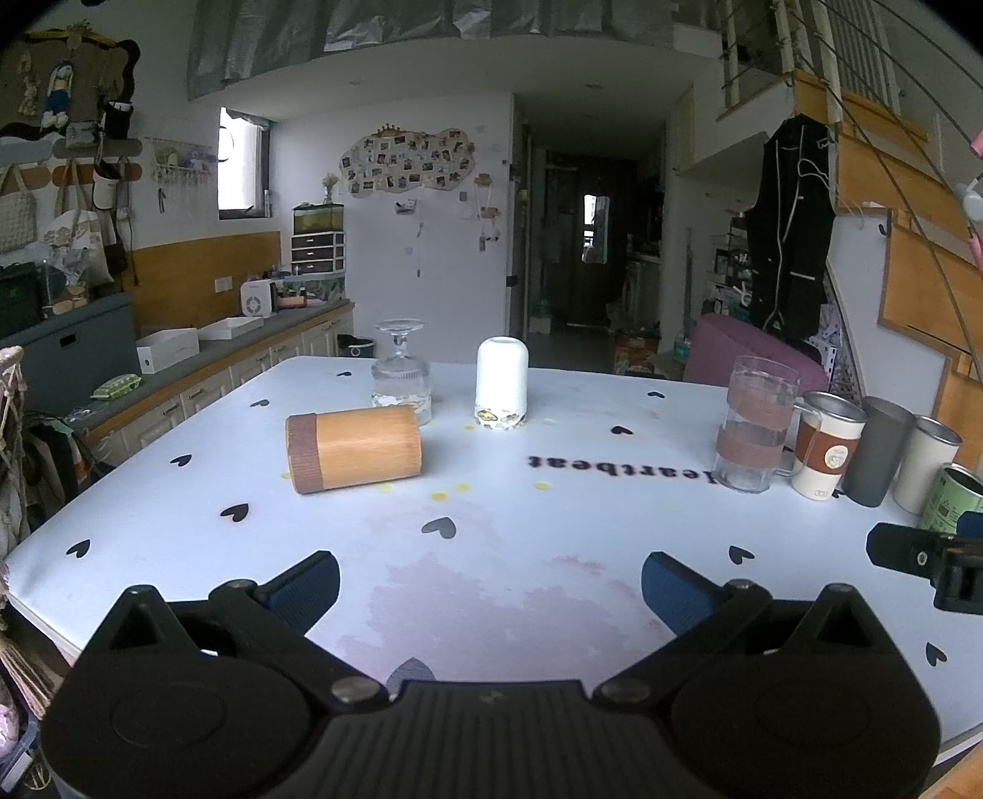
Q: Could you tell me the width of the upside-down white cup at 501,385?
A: 5.8 centimetres.
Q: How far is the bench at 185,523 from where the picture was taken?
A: 33.1 centimetres.
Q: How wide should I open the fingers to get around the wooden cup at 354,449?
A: 6.5 centimetres.
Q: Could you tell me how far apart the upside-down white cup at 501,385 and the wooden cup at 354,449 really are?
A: 19.7 centimetres.
